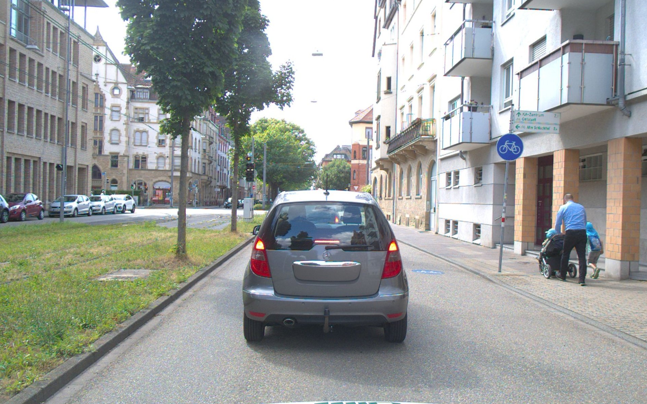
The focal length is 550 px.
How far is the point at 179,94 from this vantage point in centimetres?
1103

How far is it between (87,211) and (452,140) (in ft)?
89.7

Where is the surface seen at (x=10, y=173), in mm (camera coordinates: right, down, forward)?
(-20928, -1816, 36771)

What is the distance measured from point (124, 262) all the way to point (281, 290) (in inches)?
289

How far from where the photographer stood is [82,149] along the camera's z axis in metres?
47.7

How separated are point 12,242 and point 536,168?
15.6 meters

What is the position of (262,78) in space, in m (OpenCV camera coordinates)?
(-2.15, -4.18, 19.45)

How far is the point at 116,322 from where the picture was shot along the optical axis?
6.28 m

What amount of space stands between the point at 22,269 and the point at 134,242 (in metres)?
6.45

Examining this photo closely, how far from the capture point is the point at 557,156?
14.2 meters

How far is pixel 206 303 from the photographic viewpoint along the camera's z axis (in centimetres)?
802

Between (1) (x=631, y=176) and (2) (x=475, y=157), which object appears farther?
(2) (x=475, y=157)

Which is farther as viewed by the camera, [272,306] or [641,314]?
[641,314]

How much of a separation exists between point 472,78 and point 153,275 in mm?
16355

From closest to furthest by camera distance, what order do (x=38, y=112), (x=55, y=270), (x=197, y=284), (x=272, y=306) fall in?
(x=272, y=306) → (x=197, y=284) → (x=55, y=270) → (x=38, y=112)

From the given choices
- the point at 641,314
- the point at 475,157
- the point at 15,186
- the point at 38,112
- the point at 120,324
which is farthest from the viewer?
the point at 38,112

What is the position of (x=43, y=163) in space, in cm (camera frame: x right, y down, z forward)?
(-2082, -275, 4097)

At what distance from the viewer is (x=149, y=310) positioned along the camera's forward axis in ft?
23.0

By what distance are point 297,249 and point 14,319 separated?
3276 millimetres

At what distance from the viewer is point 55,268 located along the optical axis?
1097cm

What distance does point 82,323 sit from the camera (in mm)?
5955

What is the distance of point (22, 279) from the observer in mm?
9247

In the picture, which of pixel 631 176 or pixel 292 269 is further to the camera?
pixel 631 176
